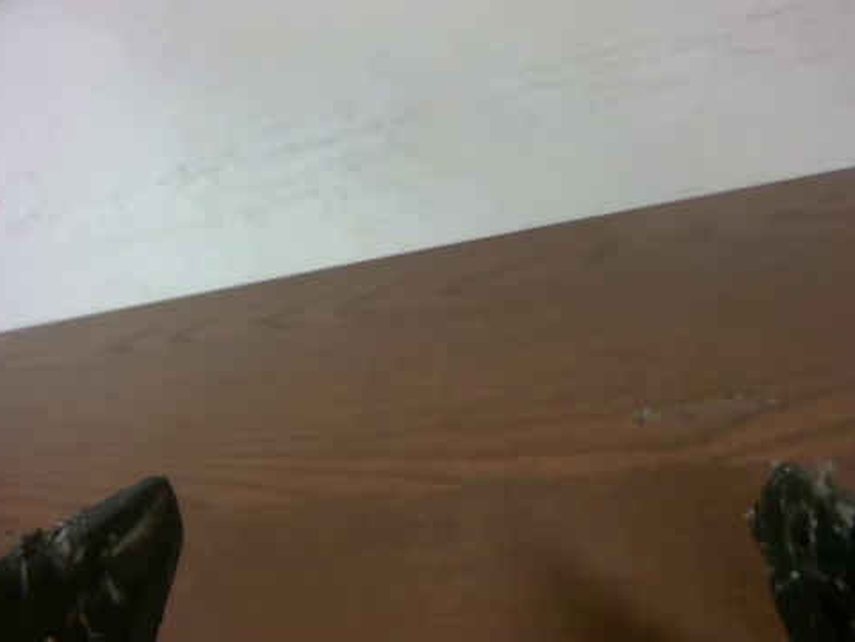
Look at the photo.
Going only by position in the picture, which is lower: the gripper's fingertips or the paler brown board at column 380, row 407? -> The gripper's fingertips.
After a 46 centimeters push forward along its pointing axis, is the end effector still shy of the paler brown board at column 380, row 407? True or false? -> False.
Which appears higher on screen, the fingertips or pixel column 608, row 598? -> The fingertips.
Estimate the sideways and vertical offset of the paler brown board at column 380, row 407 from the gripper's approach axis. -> 5.7 centimeters left / 16.0 centimeters down.
